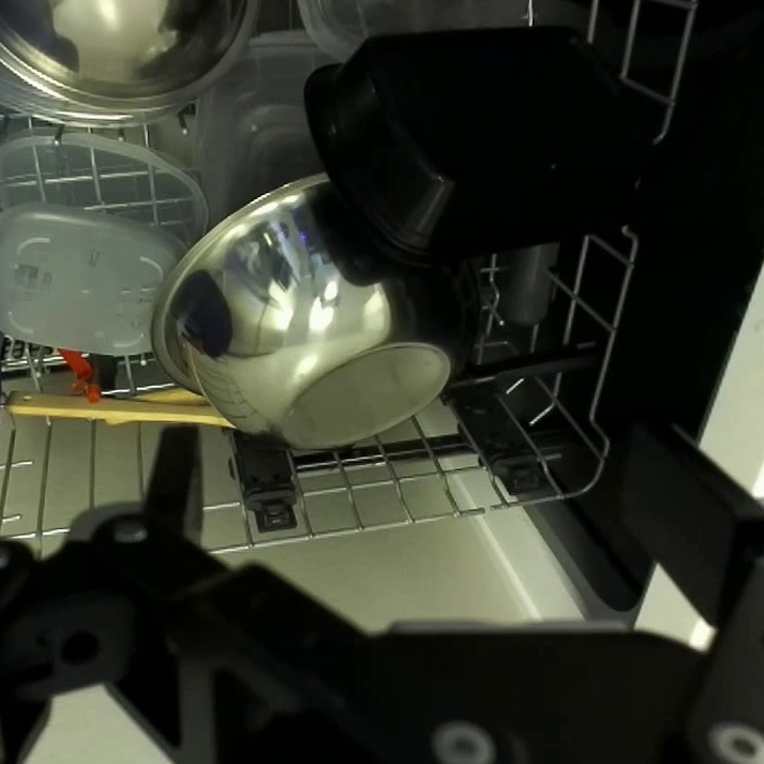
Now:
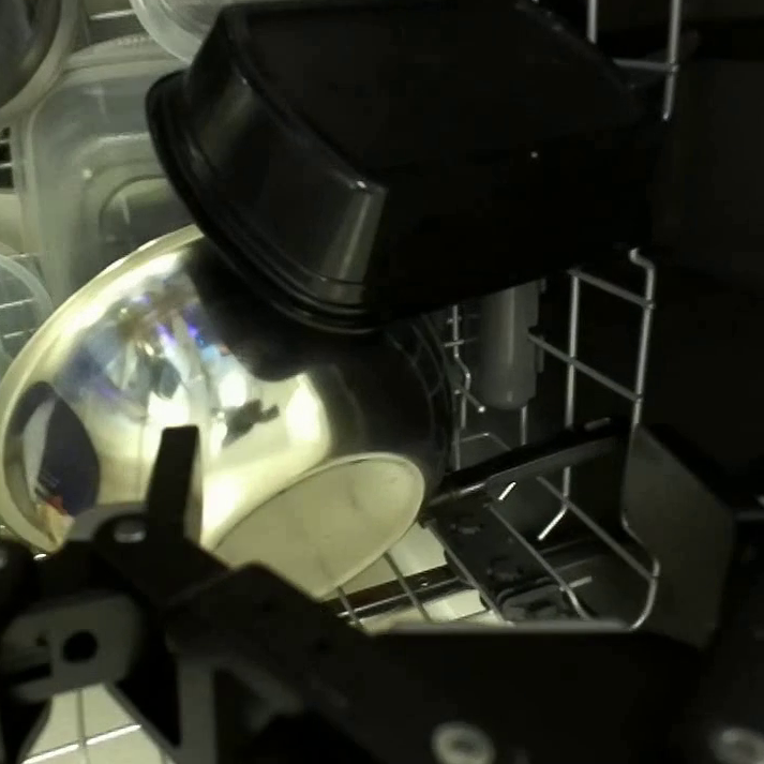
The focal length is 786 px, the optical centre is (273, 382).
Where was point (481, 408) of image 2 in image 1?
[501, 322]
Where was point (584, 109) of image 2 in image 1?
[597, 132]
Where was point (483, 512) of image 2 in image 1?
[492, 400]
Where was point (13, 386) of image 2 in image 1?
[184, 267]
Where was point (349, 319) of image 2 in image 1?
[418, 257]
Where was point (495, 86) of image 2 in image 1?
[539, 110]
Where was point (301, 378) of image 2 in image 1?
[377, 286]
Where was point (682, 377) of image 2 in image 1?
[643, 319]
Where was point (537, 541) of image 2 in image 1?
[528, 426]
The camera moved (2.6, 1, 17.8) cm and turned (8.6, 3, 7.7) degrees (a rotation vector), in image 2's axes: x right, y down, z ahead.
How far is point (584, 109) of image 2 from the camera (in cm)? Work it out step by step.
Match in image 1: (597, 132)
Lens distortion: small
Without the rotation = (597, 132) rotated by (-8.6, -3, -7.7) degrees = (512, 224)
Disparity in y = 224 - 109 = 115 px
Pixels from centre = 224 - 382 = -158 px
Depth = (focal length · move down - pixels from centre · move ahead) / disparity = (786 · 1 - (-158) · 17.8) / 115 = (786 - (-2812.4)) / 115 = 3598.4 / 115 = 31.3 cm
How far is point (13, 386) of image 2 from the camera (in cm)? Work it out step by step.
Match in image 1: (184, 267)
Lens distortion: small
Without the rotation = (184, 267) rotated by (-8.6, -3, -7.7) degrees = (136, 401)
Disparity in x = 136 - 13 = 123 px
Pixels from centre = 136 - 273 = -137 px
Depth = (focal length · move right - pixels from centre · move ahead) / disparity = (786 · 2.6 - (-137) · 17.8) / 123 = (2043.6 - (-2438.6)) / 123 = 4482.2 / 123 = 36.4 cm
